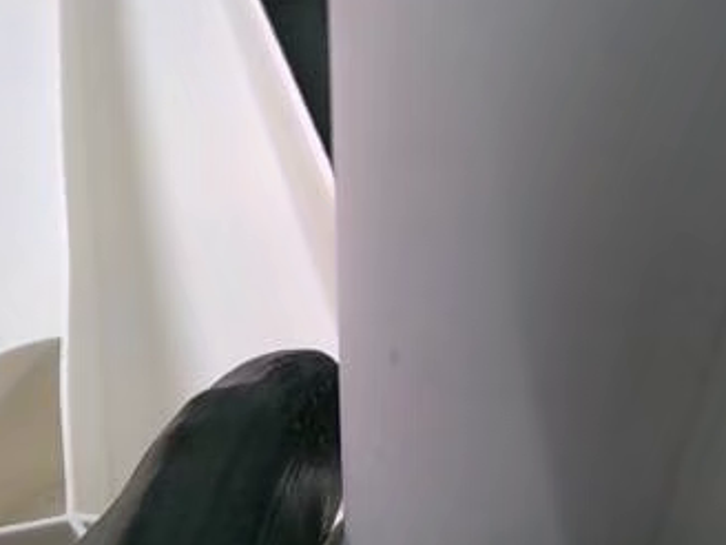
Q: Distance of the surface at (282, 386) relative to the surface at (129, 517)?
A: 0.018 metres.
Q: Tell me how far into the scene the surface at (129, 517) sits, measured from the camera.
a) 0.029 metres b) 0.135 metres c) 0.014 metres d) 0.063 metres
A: d)
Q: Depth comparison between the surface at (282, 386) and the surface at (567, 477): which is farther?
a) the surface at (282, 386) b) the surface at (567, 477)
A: a)
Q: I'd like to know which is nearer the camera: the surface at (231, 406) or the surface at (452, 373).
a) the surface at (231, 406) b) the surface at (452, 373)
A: b)
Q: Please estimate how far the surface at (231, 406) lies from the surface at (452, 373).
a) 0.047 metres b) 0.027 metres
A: b)
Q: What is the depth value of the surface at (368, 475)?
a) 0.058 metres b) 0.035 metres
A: a)
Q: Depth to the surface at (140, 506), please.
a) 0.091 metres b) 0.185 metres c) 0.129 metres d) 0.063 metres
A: d)
